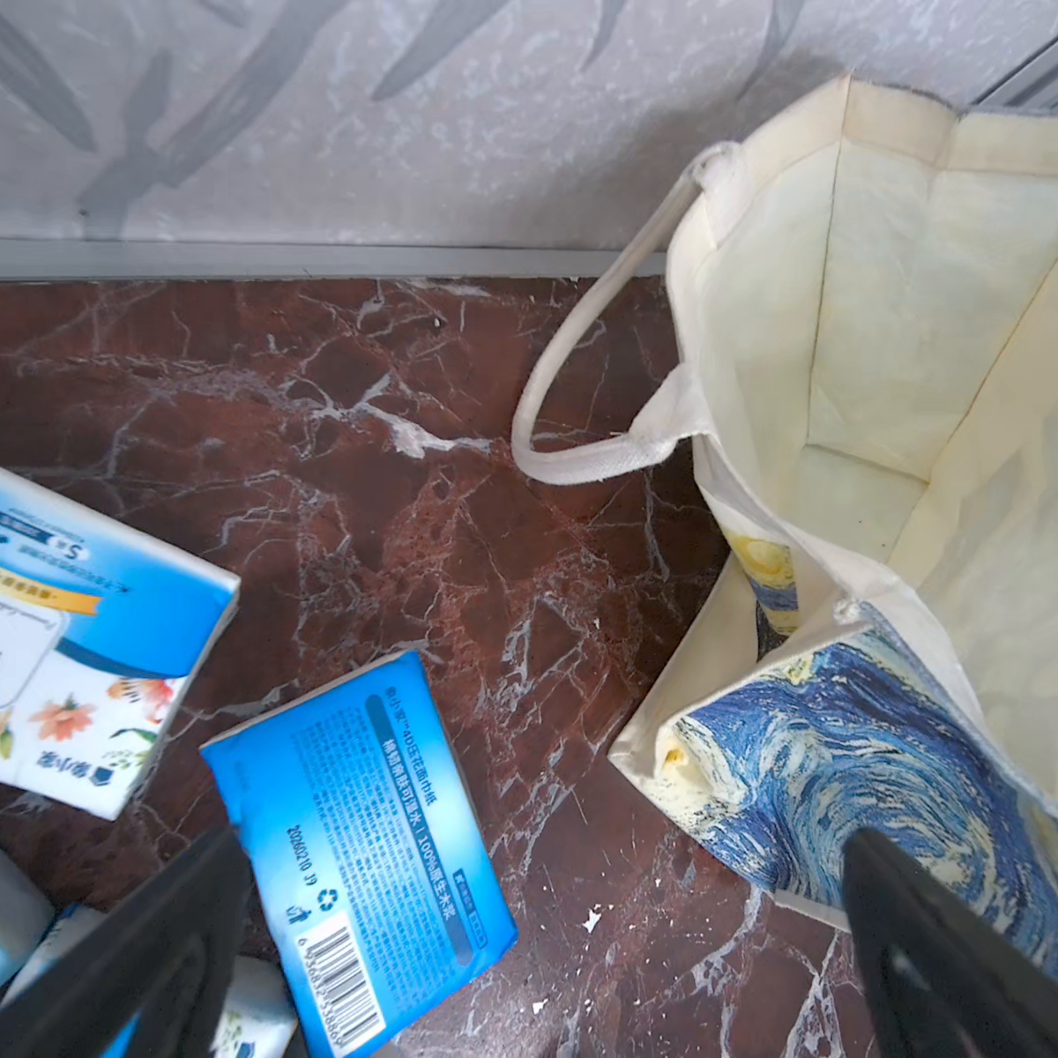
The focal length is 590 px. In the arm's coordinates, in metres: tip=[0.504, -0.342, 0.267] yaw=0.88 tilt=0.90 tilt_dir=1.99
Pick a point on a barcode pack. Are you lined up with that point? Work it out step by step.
Barcode pack: pixel (357, 842)
Where the gripper would land, going straight down: (339, 780)
Offset right in the image: about 0.009 m
Offset up in the image: about -0.022 m
Image right, in the arm's axes = (cos(yaw), sin(yaw)) = (cos(0.88), sin(0.88)) = (0.637, 0.771)
Image up, in the arm's axes = (-sin(yaw), cos(yaw)) = (-0.771, 0.637)
Move = offset right * image right + offset up * image up = 0.009 * (0.637, 0.771) + (-0.022) * (-0.771, 0.637) = (0.023, -0.007) m
New position = tip + move = (0.504, -0.342) + (0.023, -0.007) = (0.527, -0.349) m
Distance to move = sqrt(0.023^2 + (-0.007)^2) = 0.024 m
Lined up (within 0.02 m)? 0.024 >= 0.02, so no
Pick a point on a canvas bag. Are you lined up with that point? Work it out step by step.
Canvas bag: pixel (989, 367)
Where the gripper would land, going straight down: (339, 780)
Offset right in the image: about 0.372 m
Offset up in the image: about 0.230 m
Image right, in the arm's axes = (cos(yaw), sin(yaw)) = (cos(0.88), sin(0.88)) = (0.637, 0.771)
Image up, in the arm's axes = (-sin(yaw), cos(yaw)) = (-0.771, 0.637)
Move = offset right * image right + offset up * image up = 0.372 * (0.637, 0.771) + 0.230 * (-0.771, 0.637) = (0.060, 0.433) m
New position = tip + move = (0.504, -0.342) + (0.060, 0.433) = (0.564, 0.091) m
Distance to move = sqrt(0.060^2 + 0.433^2) = 0.437 m
Lined up (within 0.02 m)? 0.437 >= 0.02, so no
